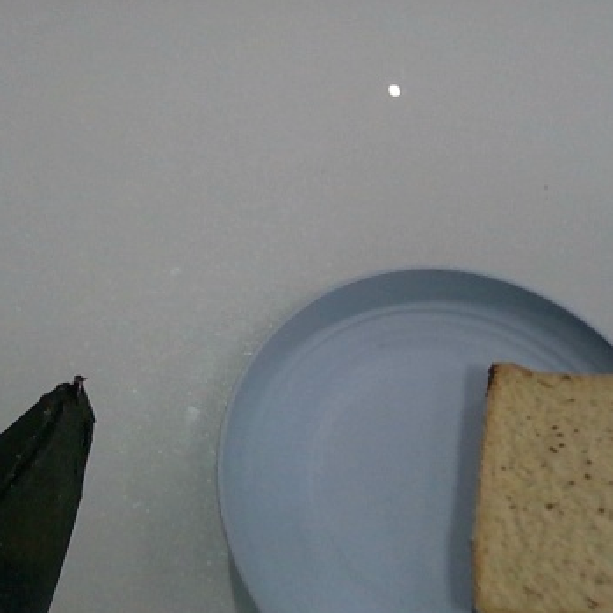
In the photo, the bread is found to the right of the gripper.
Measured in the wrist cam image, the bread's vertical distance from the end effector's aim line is 16.6 cm down.
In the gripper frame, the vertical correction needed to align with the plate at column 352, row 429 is 17.7 cm down.
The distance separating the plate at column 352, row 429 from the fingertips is 23.8 cm.
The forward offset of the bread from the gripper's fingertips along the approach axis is 8.8 cm.
